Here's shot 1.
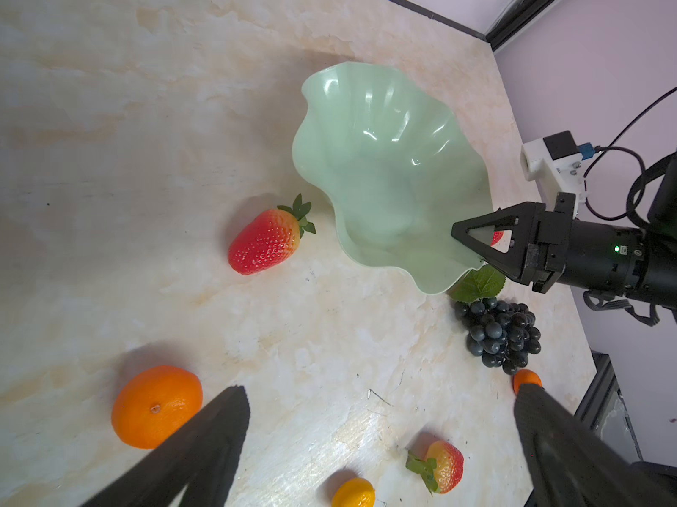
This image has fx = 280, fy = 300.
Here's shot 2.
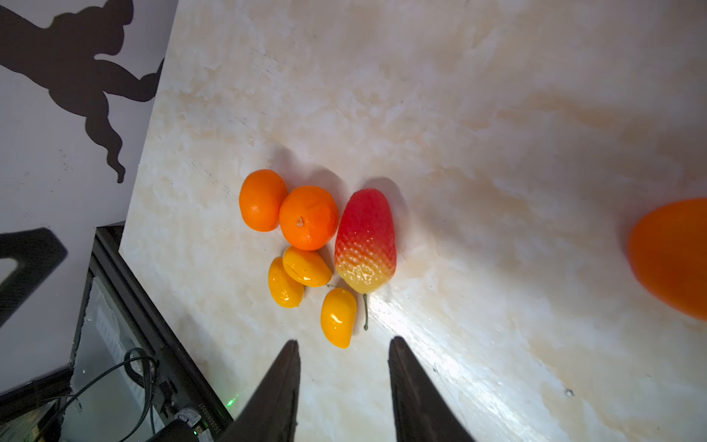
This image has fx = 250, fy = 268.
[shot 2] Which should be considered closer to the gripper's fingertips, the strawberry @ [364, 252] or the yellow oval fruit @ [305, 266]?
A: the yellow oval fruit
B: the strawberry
B

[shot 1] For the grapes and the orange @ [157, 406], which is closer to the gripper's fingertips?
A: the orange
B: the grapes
A

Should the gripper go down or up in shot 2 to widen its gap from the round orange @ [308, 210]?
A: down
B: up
A

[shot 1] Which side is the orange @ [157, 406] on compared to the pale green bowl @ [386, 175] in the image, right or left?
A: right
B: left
B

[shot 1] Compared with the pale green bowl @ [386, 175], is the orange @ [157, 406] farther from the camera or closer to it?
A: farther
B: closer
B

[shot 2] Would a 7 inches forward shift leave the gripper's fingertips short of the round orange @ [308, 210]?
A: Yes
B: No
B

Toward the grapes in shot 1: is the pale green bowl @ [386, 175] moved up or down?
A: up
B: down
B

